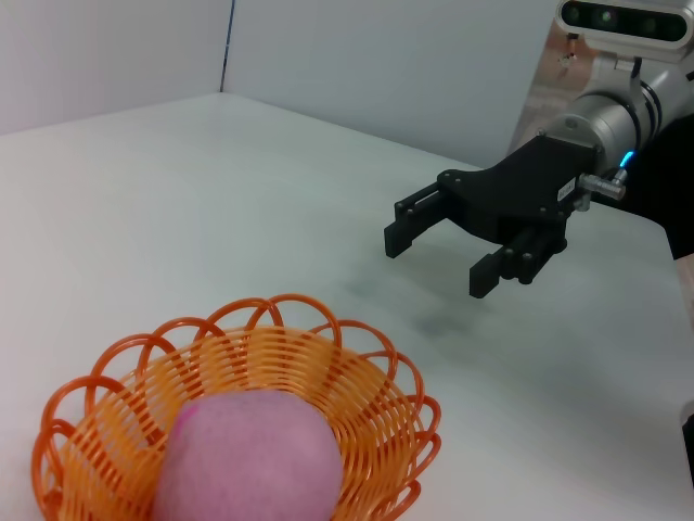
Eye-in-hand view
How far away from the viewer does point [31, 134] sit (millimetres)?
Around 599mm.
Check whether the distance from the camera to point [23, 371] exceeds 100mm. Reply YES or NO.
YES
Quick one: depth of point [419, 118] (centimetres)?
Point [419, 118] sits about 85.0cm away.
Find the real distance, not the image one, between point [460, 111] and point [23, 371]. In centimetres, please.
It's about 63.8cm.
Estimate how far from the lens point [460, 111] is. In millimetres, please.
Roughly 830mm from the viewpoint.
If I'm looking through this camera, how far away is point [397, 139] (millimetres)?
The camera is 870mm from point [397, 139].
